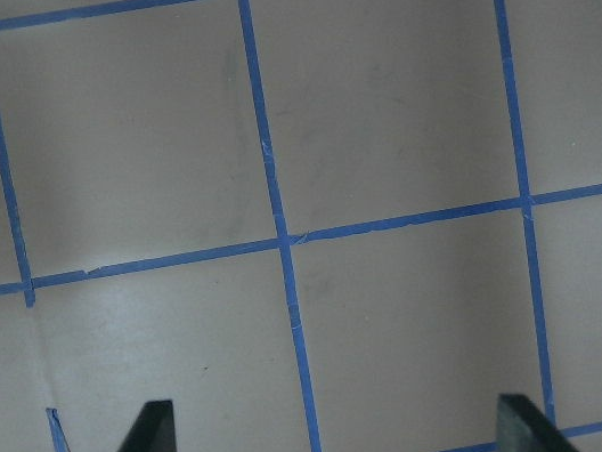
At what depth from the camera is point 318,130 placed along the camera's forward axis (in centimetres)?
49.7

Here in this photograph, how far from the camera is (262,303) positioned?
20.13 inches

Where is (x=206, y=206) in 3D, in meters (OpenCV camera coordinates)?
(-0.089, -0.019, 0.499)

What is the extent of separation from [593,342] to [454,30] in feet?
1.11

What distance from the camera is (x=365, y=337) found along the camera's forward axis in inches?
20.48

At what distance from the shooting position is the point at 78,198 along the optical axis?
492 mm

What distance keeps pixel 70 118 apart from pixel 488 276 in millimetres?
427

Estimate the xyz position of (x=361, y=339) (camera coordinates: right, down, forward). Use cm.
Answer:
(6.0, 11.1, 52.0)

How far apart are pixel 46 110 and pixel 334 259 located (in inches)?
11.94

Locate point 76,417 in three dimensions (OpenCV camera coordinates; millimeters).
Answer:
(-218, 186, 514)

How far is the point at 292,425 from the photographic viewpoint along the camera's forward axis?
52.6 cm

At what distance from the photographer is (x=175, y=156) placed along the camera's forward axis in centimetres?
49.3

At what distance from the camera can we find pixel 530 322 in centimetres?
52.7

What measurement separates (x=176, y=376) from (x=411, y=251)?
0.26 metres

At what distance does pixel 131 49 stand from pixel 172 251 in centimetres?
19.1

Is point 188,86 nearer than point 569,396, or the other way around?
point 188,86

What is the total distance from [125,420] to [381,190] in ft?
1.10

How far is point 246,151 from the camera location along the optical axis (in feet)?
1.62

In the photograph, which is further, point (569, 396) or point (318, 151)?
point (569, 396)

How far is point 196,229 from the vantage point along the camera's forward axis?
501 mm
